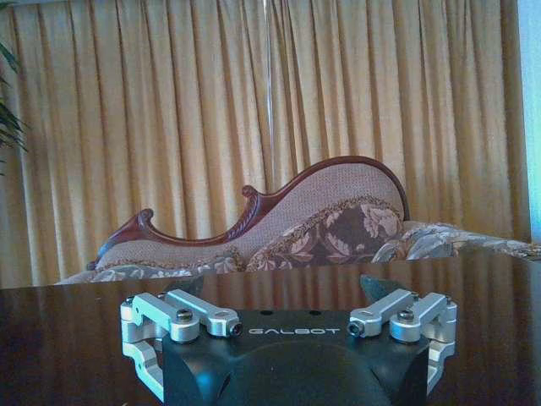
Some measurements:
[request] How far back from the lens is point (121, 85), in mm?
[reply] 2262 mm.
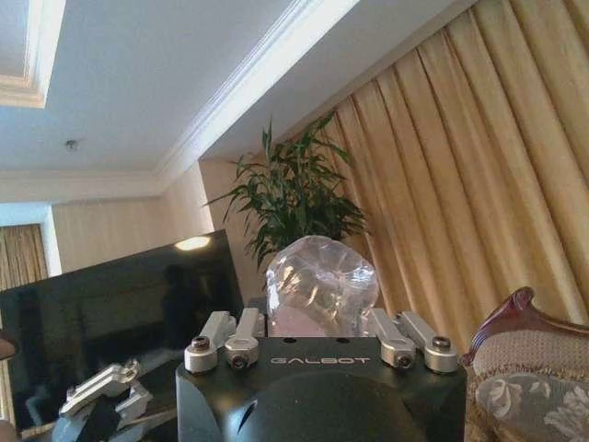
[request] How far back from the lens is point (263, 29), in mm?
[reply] 1928 mm.
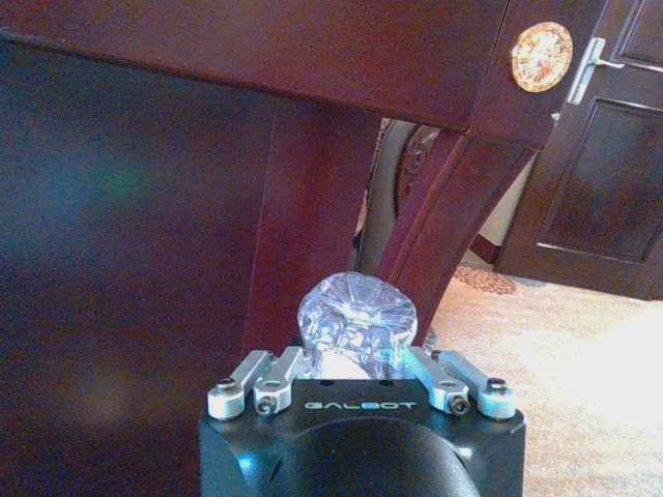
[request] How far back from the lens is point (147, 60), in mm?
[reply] 255 mm.
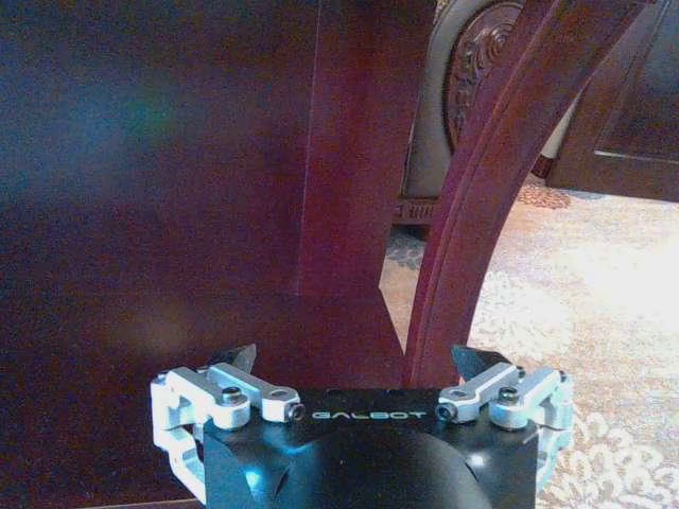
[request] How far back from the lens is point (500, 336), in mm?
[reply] 968 mm.
